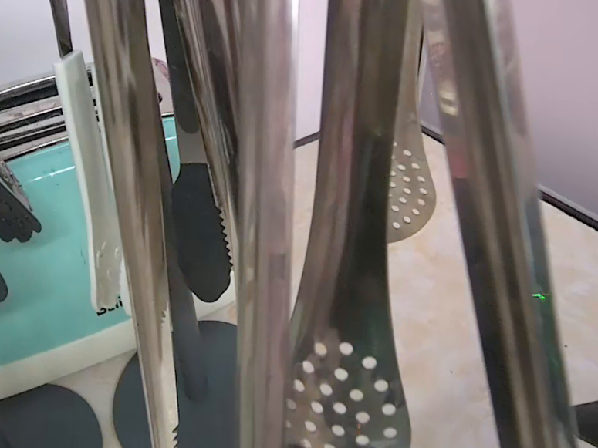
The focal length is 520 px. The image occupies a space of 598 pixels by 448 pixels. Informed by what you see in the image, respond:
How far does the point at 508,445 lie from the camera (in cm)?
7.7

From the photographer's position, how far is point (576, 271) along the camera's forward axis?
546mm

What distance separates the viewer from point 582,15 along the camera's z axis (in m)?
0.60

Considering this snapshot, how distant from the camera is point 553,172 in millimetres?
702

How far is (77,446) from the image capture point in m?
0.39

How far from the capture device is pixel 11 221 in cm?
28.6

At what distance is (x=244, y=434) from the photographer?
2.91 inches

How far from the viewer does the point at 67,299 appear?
396 millimetres

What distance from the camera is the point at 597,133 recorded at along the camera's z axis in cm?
64.0
